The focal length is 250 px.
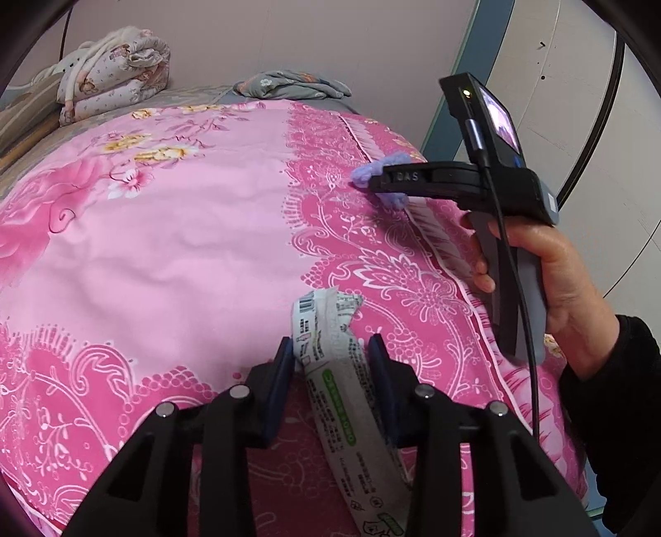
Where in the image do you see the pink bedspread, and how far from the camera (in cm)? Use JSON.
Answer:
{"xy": [165, 248], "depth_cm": 16.4}

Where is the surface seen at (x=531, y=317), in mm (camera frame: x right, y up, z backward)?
(138, -25, -133)

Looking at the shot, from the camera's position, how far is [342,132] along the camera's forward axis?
1.428 feet

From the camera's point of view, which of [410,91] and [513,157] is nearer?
[513,157]

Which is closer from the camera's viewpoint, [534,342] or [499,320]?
[534,342]

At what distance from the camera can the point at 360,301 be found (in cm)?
15.7

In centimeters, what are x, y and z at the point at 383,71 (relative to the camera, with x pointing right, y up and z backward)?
(32.9, 130.4, -115.0)

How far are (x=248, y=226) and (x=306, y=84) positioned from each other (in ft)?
3.64

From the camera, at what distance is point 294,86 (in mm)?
862

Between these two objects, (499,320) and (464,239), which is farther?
(464,239)

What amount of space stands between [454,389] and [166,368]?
0.16 meters

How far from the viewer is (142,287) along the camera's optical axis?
0.13m

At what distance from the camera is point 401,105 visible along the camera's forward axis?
1336 mm

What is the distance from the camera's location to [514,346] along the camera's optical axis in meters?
0.15

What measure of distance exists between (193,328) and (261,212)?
0.415 ft

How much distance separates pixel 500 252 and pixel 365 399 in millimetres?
141

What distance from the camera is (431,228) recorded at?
0.26 m

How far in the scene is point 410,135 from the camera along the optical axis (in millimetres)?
1506
